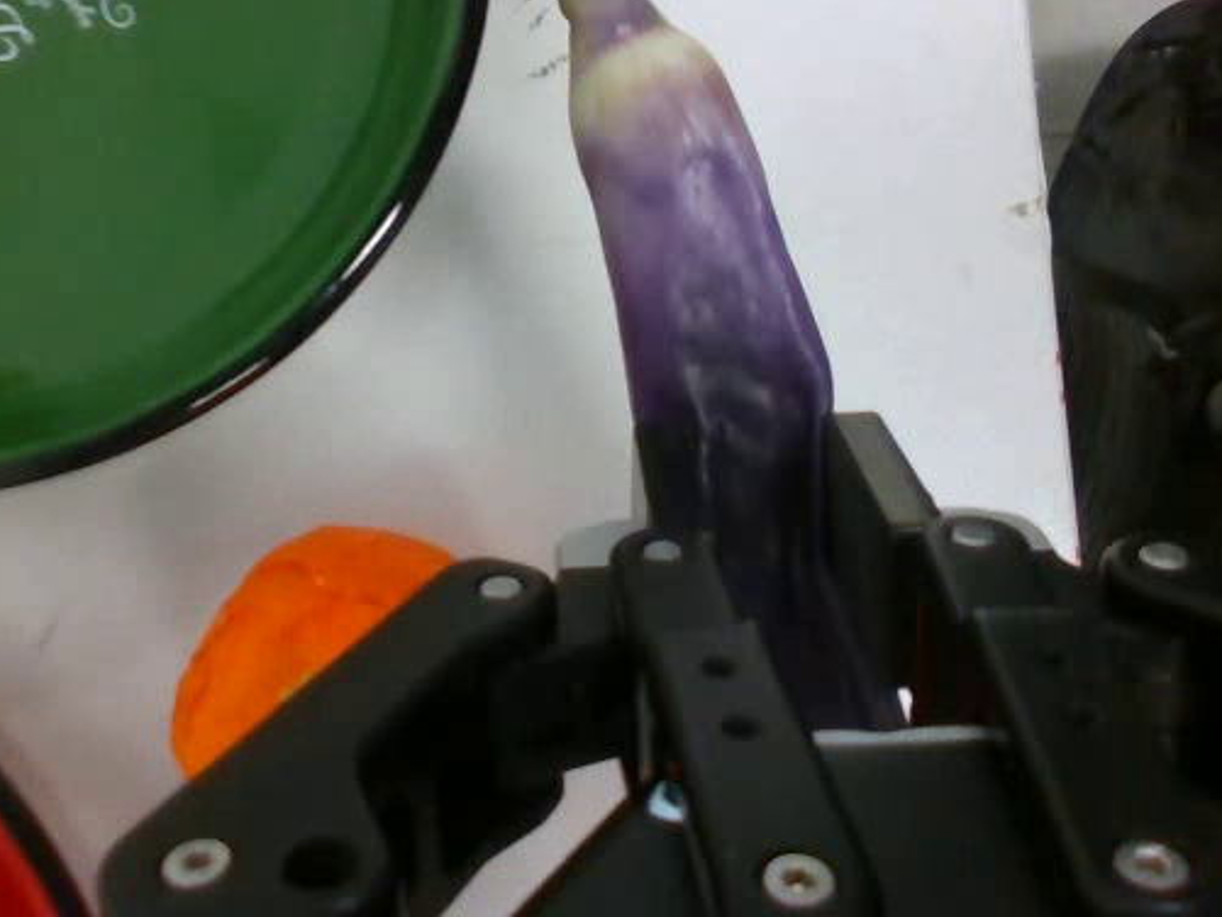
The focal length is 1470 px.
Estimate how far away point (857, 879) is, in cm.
9.2
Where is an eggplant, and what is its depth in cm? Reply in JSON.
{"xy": [725, 349], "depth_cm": 19.1}
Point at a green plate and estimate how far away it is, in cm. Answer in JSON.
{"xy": [145, 3], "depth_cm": 32.3}
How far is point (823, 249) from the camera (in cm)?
30.9
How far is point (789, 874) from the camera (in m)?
0.094
